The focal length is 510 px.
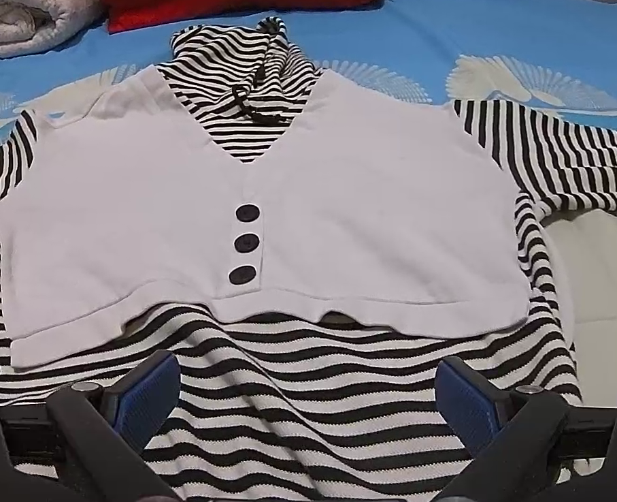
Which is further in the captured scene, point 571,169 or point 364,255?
point 571,169

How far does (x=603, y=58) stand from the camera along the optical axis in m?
0.73

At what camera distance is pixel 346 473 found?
0.24 meters

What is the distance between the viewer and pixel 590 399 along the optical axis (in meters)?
0.28

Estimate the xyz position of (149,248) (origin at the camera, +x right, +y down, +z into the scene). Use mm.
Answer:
(-128, -2, 397)

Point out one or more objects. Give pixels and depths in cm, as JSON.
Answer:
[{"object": "bed cover", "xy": [517, 31], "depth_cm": 81.2}]

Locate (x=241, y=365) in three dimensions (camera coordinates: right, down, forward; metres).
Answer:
(-0.037, 0.064, 0.279)

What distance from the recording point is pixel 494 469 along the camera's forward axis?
6.6 cm

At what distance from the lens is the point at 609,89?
24.84 inches

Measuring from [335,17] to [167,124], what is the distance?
1.560 ft

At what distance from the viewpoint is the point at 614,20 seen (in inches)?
35.92

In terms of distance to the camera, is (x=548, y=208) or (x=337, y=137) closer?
(x=548, y=208)

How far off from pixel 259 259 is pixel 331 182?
0.379ft

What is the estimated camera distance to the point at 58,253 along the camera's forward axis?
15.61 inches

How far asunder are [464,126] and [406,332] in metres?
0.29

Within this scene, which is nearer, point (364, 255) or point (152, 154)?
point (364, 255)

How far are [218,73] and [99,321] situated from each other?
15.62 inches

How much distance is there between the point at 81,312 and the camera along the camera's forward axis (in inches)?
13.75
